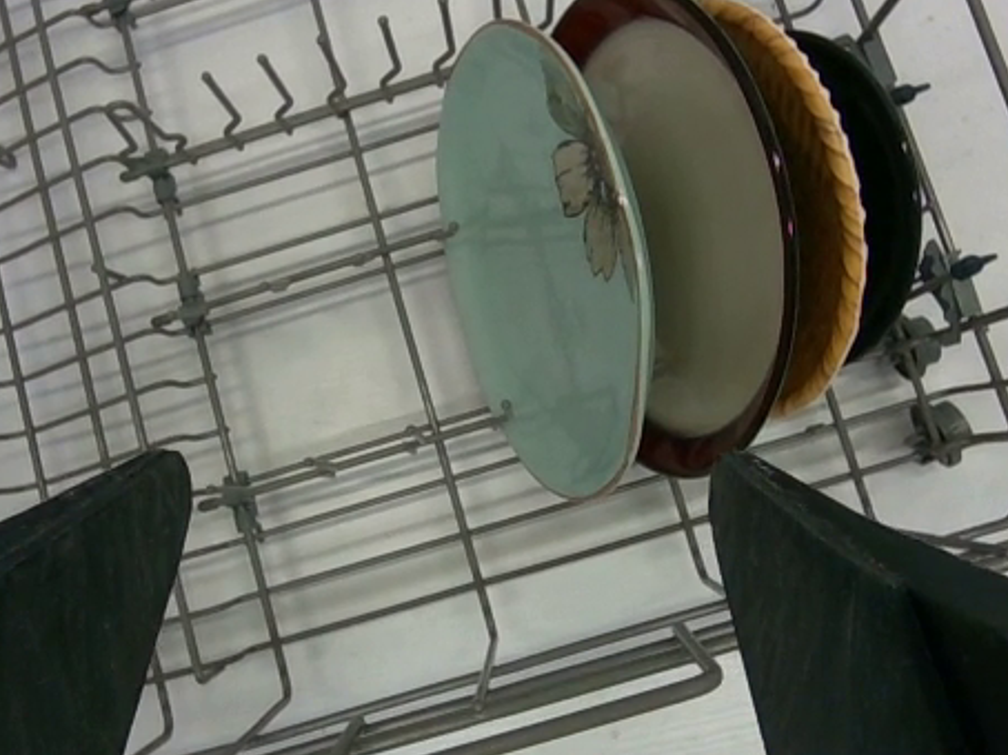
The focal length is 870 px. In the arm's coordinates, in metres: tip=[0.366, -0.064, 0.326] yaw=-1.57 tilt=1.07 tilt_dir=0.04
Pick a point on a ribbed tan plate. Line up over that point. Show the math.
Ribbed tan plate: at (807, 118)
Where the gripper would land: (513, 510)
Offset right in the picture ≈ 0.107 m
Offset up in the picture ≈ 0.125 m
Picture right, in the arm's axes = (cos(yaw), sin(yaw)) = (cos(-1.57), sin(-1.57)) = (0.001, -1.000)
Picture up, in the arm's axes = (-sin(yaw), cos(yaw)) = (1.000, 0.001)
Move = offset right × picture right + offset up × picture up = 0.107 × (0.001, -1.000) + 0.125 × (1.000, 0.001) = (0.125, -0.107) m
New position = tip + move = (0.366, -0.064) + (0.125, -0.107) = (0.491, -0.171) m
Distance to move = √(0.125² + (-0.107)²) = 0.165 m
Lined up already (within 0.02 m)? 0.165 ≥ 0.02, so no
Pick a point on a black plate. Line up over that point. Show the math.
Black plate: at (884, 163)
Where the gripper would land: (513, 510)
Offset right in the picture ≈ 0.144 m
Offset up in the picture ≈ 0.122 m
Picture right, in the arm's axes = (cos(yaw), sin(yaw)) = (cos(-1.57), sin(-1.57)) = (0.001, -1.000)
Picture up, in the arm's axes = (-sin(yaw), cos(yaw)) = (1.000, 0.001)
Move = offset right × picture right + offset up × picture up = 0.144 × (0.001, -1.000) + 0.122 × (1.000, 0.001) = (0.122, -0.144) m
New position = tip + move = (0.366, -0.064) + (0.122, -0.144) = (0.488, -0.208) m
Distance to move = √(0.122² + (-0.144)²) = 0.189 m
Lined up already (within 0.02 m)? 0.189 ≥ 0.02, so no
